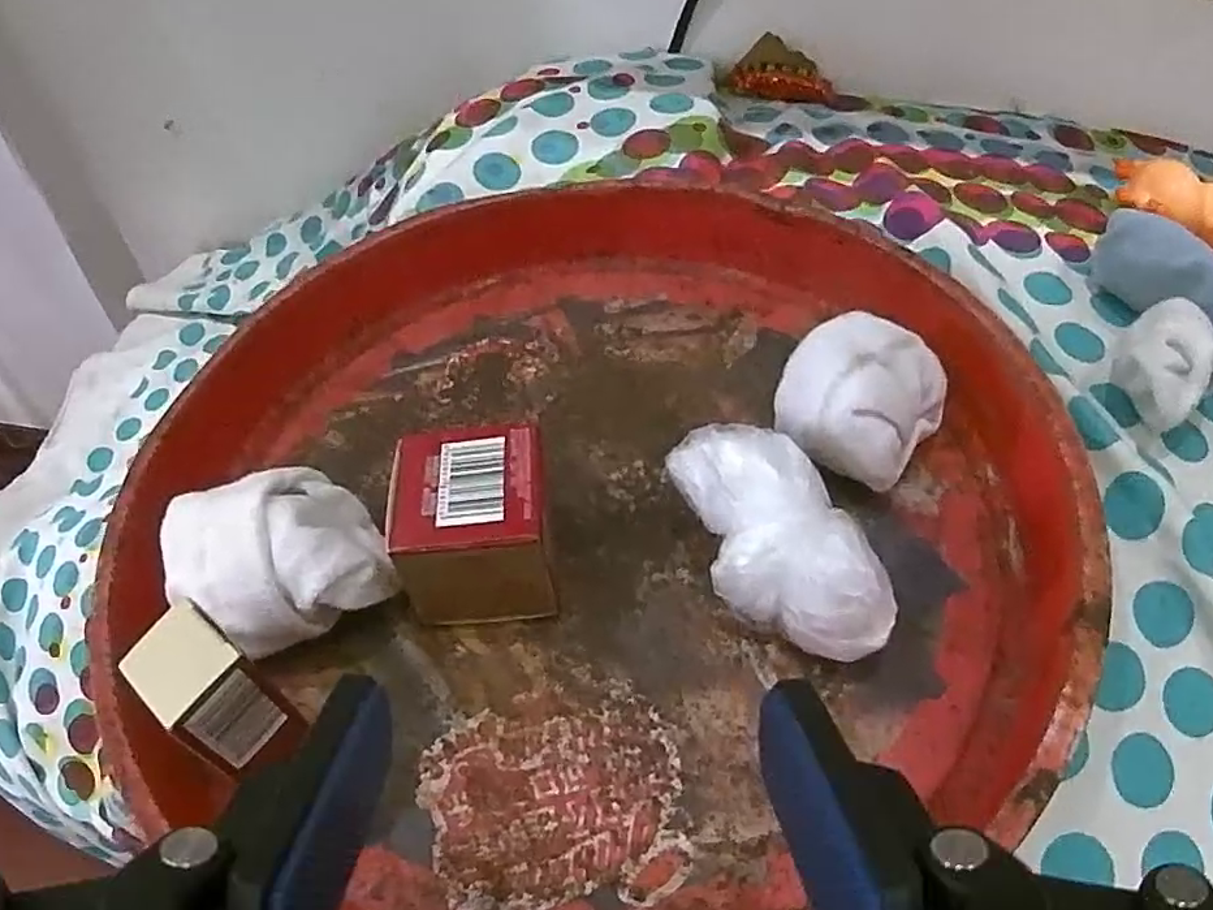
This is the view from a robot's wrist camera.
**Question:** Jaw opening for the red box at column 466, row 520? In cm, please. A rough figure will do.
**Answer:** 5 centimeters

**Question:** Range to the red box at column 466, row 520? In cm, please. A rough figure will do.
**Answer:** 22 centimeters

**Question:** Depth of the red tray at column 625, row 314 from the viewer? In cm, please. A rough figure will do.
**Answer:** 33 centimeters

